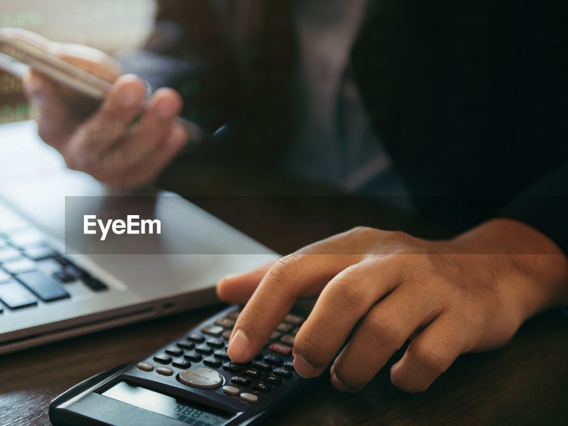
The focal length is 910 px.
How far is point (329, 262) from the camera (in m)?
0.422
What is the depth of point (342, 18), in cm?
67.2
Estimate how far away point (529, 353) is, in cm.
44.4
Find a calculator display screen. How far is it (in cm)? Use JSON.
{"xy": [167, 405], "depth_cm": 38.2}
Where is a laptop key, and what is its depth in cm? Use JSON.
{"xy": [42, 285], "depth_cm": 46.3}
